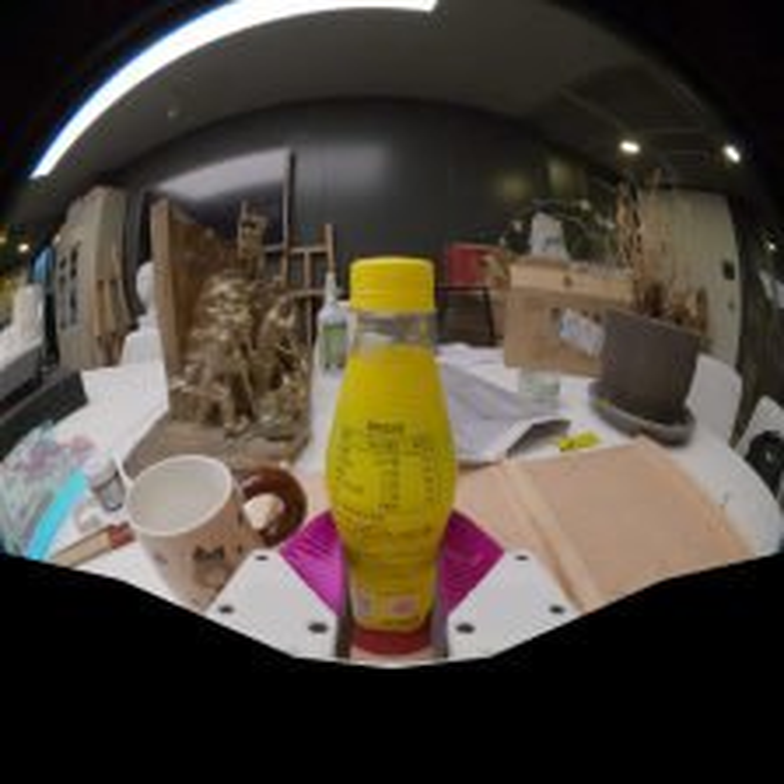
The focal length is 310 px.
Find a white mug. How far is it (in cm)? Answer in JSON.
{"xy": [187, 512], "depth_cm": 18.3}
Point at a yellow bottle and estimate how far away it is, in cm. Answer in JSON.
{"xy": [390, 453], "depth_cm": 10.3}
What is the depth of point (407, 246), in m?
2.181
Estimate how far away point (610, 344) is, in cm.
44.8
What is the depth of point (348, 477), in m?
0.108
